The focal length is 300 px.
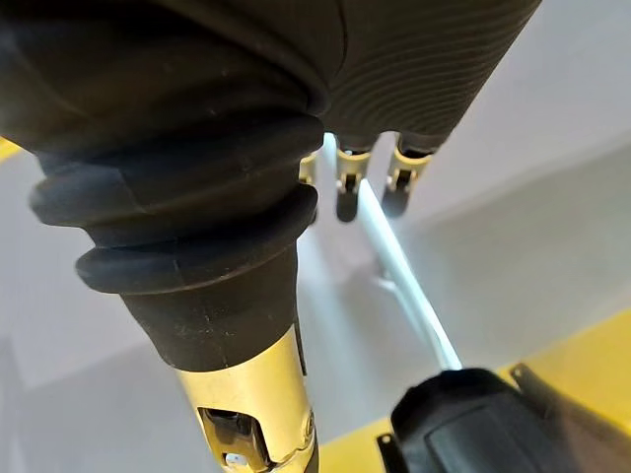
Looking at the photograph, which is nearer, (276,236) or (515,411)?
(276,236)

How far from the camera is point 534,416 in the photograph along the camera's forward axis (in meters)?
0.19

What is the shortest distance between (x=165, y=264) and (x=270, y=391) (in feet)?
0.19

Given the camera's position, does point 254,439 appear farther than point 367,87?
Yes

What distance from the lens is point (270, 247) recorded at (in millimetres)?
67

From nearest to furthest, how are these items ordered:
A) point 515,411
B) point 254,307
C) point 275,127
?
point 275,127, point 254,307, point 515,411

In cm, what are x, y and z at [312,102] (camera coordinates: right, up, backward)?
(0.1, 2.9, -6.0)

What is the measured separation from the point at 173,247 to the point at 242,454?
8.4 centimetres

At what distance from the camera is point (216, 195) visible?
5.7 cm

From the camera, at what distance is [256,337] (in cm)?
8.5

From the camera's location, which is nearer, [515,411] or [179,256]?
[179,256]

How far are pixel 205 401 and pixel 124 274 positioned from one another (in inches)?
2.07

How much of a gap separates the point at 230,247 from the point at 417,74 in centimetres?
5.3

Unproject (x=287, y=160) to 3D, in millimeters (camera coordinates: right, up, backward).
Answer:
(-4, 18, -60)

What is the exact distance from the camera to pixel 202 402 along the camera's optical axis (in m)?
0.09

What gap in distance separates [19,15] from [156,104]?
0.064ft

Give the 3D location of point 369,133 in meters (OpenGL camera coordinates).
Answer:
(0.017, 0.032, -0.084)

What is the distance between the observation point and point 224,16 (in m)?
0.04

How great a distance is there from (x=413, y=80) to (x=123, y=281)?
0.07m

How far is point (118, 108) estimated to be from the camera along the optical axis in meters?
0.04

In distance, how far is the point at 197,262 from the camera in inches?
2.39

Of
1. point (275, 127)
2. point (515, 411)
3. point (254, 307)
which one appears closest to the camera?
point (275, 127)

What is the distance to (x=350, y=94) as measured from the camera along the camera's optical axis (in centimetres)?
6.7
